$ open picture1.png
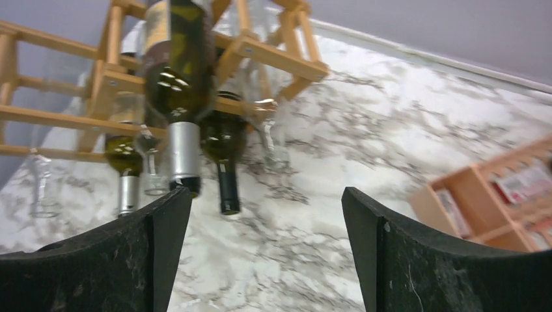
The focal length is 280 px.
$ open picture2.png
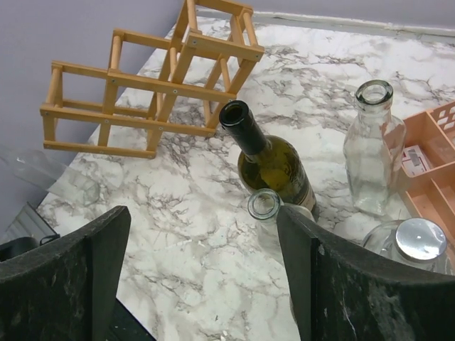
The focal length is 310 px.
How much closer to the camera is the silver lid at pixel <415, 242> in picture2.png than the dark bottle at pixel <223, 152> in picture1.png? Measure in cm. 17.9 centimetres
